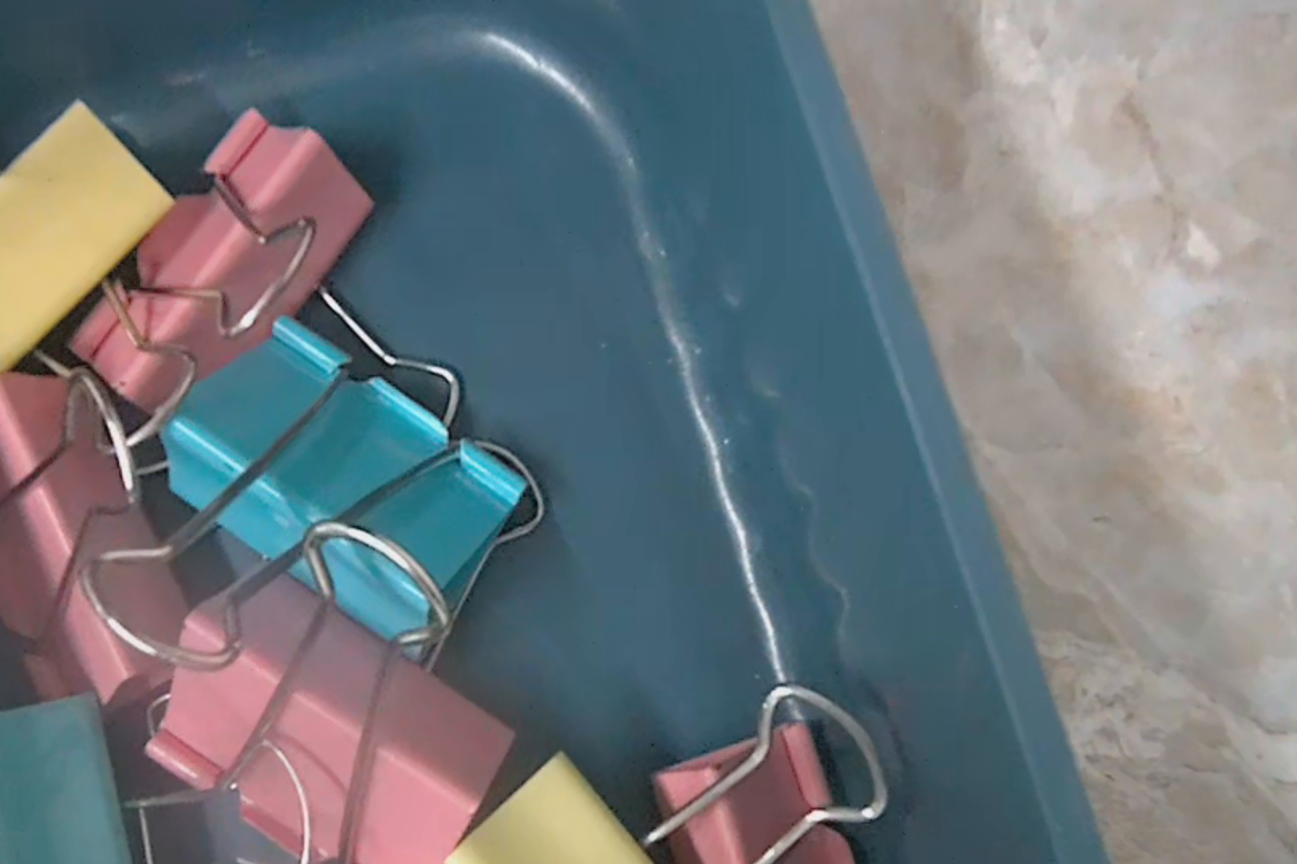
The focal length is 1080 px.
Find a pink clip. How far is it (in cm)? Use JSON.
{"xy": [243, 248], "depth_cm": 18.3}
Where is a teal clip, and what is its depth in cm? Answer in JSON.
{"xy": [39, 752], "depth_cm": 17.2}
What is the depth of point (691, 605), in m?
0.188
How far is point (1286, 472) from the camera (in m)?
0.199
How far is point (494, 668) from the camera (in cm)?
18.8
